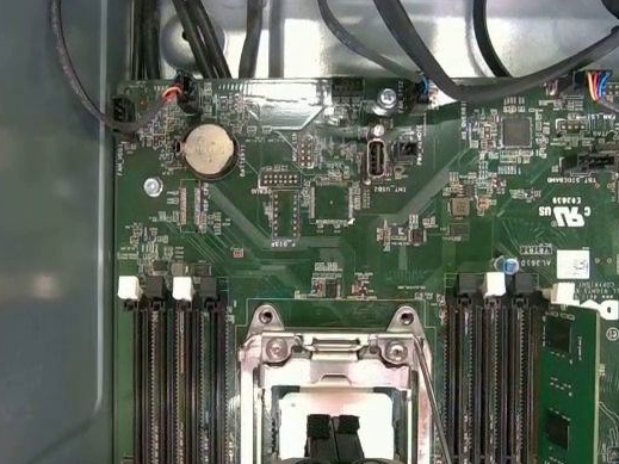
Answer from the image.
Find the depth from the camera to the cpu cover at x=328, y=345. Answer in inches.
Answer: 7.2 in or so.
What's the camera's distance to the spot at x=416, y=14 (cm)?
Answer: It's about 20.8 cm away.
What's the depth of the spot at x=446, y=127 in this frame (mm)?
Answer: 191 mm, roughly.
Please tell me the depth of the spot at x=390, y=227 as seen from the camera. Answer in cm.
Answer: It's roughly 19.0 cm from the lens.
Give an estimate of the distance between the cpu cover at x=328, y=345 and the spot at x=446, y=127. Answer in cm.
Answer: Approximately 9.9 cm.
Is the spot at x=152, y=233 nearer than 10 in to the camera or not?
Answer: yes
